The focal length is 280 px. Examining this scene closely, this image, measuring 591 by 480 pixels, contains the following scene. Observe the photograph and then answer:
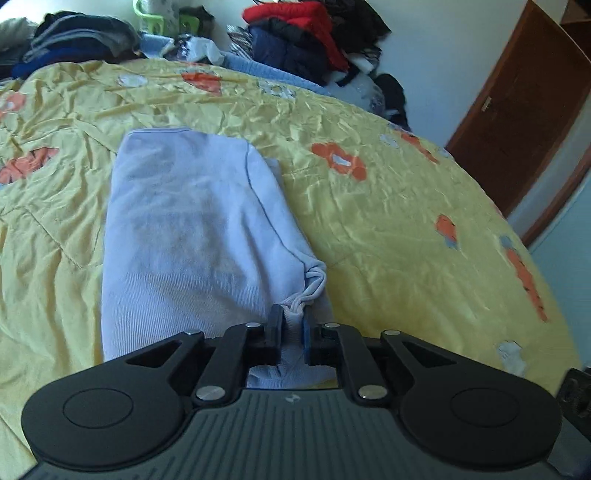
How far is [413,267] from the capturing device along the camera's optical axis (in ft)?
0.943

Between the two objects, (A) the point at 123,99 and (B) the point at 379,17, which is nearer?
(A) the point at 123,99

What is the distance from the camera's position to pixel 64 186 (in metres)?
0.180

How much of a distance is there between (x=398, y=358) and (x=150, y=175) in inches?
8.40

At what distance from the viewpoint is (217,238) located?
0.182 meters

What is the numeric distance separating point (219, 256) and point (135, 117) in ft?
0.864

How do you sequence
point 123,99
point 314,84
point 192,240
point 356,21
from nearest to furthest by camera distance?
point 192,240
point 123,99
point 314,84
point 356,21

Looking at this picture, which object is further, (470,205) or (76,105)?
(470,205)

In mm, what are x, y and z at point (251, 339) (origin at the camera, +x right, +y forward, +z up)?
(-15, 98, -35)

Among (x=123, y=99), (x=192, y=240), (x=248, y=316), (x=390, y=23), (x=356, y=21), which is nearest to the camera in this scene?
(x=248, y=316)

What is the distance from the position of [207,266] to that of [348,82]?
1.714m

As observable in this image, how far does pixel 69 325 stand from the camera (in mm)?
121

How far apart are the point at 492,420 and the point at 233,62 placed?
89.0 centimetres

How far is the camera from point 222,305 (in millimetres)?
141

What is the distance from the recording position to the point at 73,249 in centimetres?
15.2

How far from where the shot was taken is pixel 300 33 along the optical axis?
43.99 inches

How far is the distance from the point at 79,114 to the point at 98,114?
0.104 ft

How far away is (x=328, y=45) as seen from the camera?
4.087ft

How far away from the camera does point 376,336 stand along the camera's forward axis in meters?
0.208

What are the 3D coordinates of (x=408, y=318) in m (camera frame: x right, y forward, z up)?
(0.107, 0.234, -0.066)

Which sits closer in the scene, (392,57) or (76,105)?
(76,105)

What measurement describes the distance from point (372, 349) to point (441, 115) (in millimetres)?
2256

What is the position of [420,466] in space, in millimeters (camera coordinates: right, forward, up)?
(24, 35, -41)
